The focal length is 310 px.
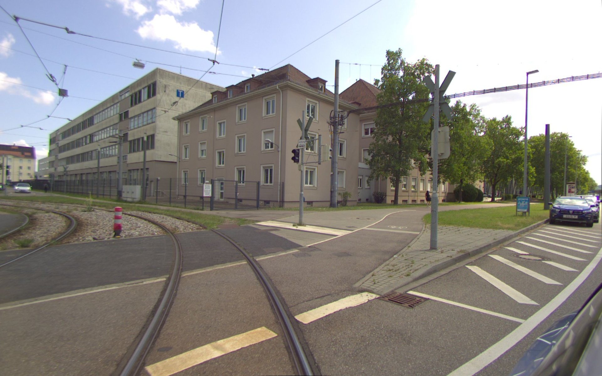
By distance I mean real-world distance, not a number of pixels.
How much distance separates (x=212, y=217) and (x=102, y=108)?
62.3 m

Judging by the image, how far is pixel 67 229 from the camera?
9919 millimetres

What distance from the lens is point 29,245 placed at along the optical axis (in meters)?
7.13

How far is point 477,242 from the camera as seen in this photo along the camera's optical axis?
8.62 meters

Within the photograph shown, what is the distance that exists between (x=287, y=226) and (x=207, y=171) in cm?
2475

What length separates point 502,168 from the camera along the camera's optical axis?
2286 inches

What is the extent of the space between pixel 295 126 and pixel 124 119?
40963 millimetres

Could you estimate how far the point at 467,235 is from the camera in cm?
1020

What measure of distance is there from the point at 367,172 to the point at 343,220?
2789cm

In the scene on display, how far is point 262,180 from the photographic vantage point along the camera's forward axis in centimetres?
2801

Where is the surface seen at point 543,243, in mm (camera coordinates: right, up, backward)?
(7593, -1743, -9589)

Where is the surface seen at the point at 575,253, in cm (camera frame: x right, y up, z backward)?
(712, -171, -795)

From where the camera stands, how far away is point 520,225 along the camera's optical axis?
44.1 feet

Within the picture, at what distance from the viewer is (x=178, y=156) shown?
39280 millimetres

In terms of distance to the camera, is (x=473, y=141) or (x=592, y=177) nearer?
(x=473, y=141)

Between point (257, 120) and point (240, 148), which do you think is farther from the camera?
point (240, 148)

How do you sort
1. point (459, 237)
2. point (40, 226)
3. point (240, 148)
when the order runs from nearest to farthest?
point (459, 237) → point (40, 226) → point (240, 148)

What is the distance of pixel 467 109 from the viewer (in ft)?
128

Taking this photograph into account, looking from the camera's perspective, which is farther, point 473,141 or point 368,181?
point 473,141

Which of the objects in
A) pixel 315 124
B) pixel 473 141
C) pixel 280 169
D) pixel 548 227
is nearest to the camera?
pixel 548 227

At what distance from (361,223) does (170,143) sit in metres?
40.2

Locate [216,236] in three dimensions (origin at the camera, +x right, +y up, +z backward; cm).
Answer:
(-241, -150, -929)

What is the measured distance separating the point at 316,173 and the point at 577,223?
1817 centimetres
